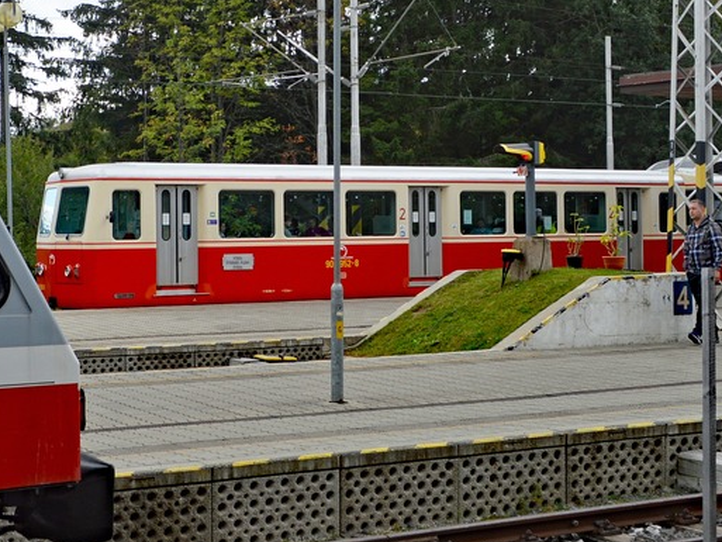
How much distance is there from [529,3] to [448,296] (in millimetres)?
36839

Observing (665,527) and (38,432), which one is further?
(665,527)

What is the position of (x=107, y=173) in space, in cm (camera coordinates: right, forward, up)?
(-478, 2398, 183)

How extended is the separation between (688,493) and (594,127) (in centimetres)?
4401

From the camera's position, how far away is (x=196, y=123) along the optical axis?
47592 mm

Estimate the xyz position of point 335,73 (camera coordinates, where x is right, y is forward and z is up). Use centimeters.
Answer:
(-32, 1622, 248)

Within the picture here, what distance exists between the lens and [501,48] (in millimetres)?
54990

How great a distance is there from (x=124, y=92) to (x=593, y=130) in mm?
19289

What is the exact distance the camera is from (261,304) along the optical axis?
25.8 m

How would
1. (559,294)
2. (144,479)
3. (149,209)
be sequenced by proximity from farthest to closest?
(149,209) > (559,294) > (144,479)

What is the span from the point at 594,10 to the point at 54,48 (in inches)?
874

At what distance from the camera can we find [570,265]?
22.4 m

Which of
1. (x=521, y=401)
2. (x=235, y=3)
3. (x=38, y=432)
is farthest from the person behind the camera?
(x=235, y=3)

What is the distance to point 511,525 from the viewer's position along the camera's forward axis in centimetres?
882

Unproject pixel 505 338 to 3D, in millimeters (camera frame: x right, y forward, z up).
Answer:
(1885, 17404, -886)

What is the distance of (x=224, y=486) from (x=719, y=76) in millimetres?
16773

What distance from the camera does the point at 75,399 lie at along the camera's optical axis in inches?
212

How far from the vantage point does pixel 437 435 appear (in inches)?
401

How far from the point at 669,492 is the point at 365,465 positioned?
3.00 metres

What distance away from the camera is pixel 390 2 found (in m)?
55.1

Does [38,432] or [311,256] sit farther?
[311,256]

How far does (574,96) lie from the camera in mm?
54386

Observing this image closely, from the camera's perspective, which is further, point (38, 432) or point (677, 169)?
point (677, 169)
